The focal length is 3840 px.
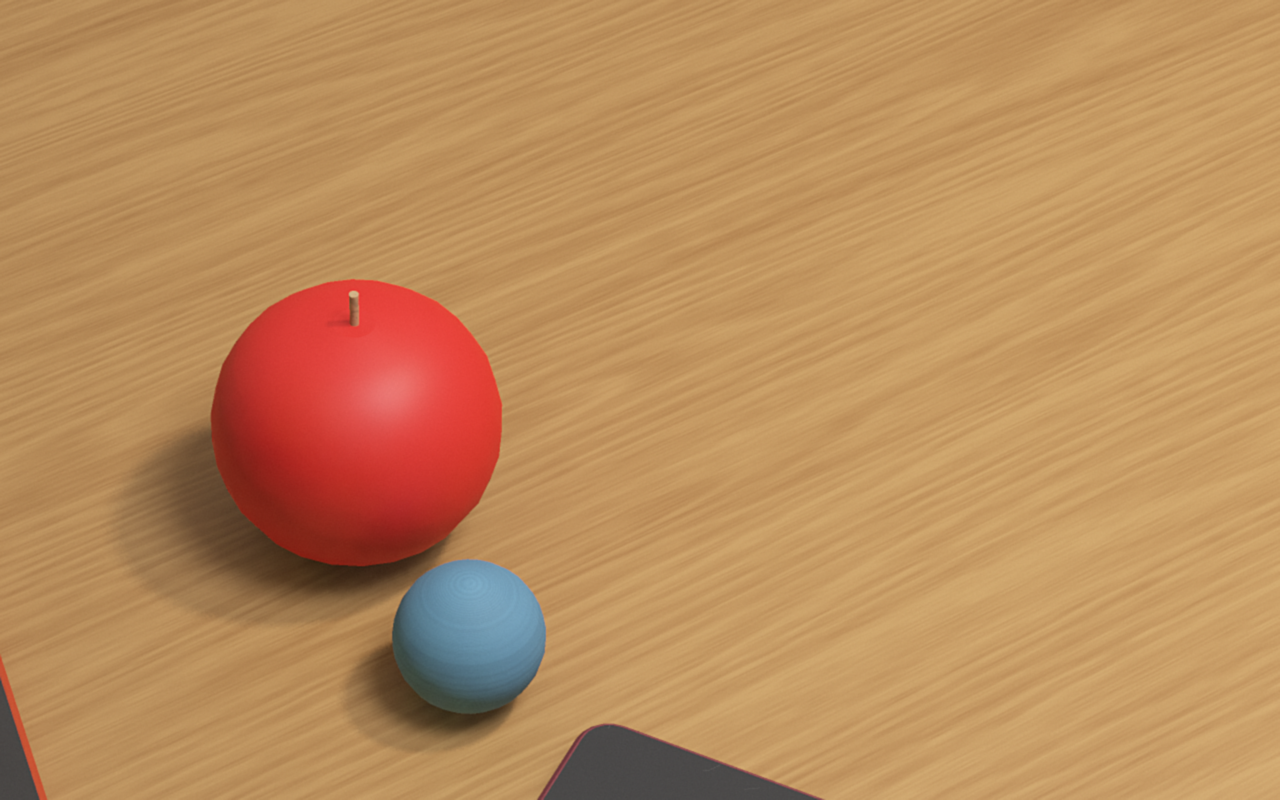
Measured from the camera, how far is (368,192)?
3.775 feet

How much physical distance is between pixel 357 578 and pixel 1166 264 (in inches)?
10.59

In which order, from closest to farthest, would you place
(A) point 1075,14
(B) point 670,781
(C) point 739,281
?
(B) point 670,781
(C) point 739,281
(A) point 1075,14

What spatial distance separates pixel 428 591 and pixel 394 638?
0.017 meters

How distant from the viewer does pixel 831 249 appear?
3.735 feet

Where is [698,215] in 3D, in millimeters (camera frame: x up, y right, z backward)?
(55, 17, -1148)

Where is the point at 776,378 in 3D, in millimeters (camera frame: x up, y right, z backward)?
(6, 39, -1097)

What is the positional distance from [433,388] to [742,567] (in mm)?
105

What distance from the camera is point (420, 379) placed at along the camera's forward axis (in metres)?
0.996

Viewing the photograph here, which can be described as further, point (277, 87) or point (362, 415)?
point (277, 87)

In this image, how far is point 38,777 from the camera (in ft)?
3.184

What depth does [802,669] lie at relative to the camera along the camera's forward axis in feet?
3.331

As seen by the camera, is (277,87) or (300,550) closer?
(300,550)

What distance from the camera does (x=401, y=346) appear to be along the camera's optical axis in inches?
39.32

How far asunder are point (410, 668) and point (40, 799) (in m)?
0.099

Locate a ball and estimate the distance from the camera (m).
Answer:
[469,636], 0.973 m

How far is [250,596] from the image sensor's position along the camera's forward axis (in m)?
1.028

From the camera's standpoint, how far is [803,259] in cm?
113.5
